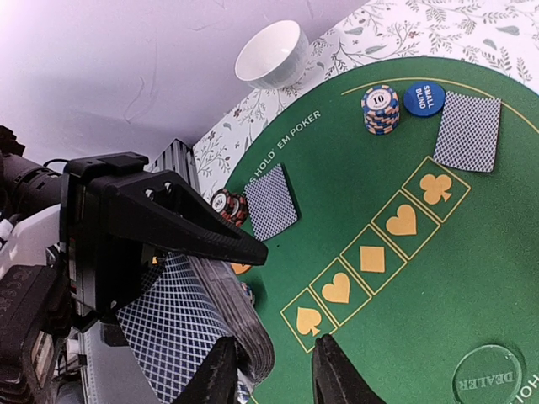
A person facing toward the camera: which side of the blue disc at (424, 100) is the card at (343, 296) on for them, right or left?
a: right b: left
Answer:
a: right
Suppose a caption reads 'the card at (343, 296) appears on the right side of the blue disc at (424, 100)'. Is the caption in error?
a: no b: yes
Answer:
b: yes
